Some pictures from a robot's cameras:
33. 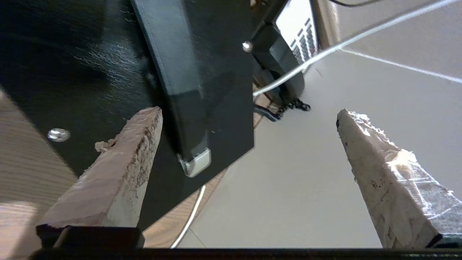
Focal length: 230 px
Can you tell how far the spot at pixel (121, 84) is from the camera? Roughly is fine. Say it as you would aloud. Fifteen centimetres.
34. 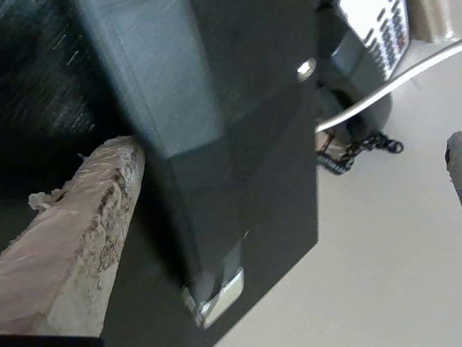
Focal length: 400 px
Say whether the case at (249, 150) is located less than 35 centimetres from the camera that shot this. Yes.
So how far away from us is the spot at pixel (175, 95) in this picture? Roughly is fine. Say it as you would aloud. Twelve centimetres.
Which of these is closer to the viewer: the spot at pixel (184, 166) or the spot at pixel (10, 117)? The spot at pixel (10, 117).
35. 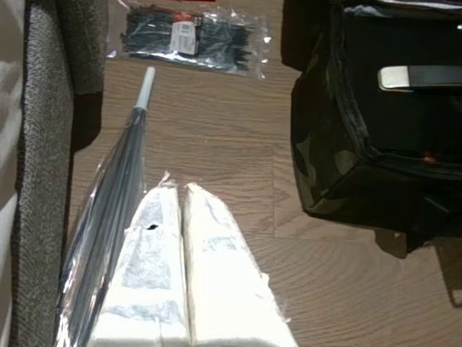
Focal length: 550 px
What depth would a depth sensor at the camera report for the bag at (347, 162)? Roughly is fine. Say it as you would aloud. Sixty-four centimetres.
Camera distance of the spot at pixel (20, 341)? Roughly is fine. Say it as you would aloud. Thirty-six centimetres.
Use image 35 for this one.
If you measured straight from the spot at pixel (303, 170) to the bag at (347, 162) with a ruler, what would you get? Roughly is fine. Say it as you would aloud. Eleven centimetres.
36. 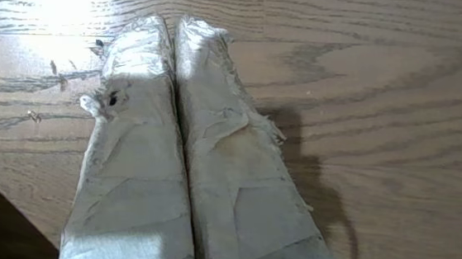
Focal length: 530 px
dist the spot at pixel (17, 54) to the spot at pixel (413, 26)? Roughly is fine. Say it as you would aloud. Forty-three centimetres.
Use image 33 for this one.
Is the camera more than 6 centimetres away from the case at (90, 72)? Yes.
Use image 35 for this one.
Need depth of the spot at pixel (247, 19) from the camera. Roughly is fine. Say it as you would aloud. Eighty-five centimetres.
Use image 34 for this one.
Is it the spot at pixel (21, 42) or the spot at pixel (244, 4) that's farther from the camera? The spot at pixel (244, 4).
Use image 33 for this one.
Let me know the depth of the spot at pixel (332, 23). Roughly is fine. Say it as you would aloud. Forty-four centimetres.
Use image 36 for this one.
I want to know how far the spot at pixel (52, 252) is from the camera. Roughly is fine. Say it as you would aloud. Fifty-nine centimetres.
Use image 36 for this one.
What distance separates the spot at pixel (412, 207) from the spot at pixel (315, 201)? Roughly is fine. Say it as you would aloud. Eleven centimetres.
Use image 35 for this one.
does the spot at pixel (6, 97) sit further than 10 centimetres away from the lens Yes.
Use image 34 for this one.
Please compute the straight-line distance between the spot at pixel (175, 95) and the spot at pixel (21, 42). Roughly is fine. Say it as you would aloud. Four centimetres.
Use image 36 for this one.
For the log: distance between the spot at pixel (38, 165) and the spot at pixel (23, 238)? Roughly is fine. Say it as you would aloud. Eight centimetres.
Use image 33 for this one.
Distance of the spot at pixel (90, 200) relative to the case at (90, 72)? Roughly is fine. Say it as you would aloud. Nine centimetres.
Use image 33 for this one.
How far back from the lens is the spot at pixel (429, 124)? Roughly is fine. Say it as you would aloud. Thirty-nine centimetres.
